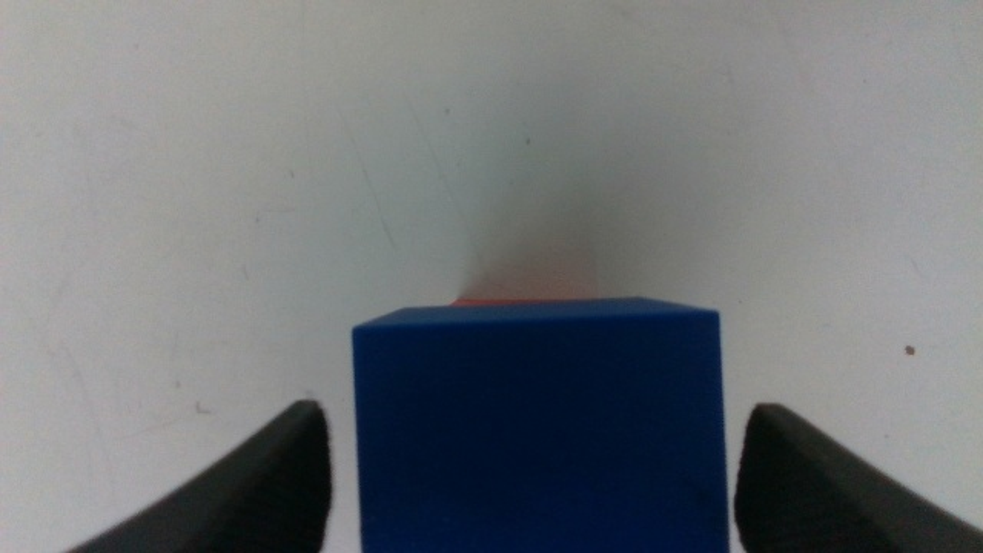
Looking at this frame, how far are the fingertips from the blue cube at pixel column 538, row 423? No need to be exact. Answer: 1 centimetre
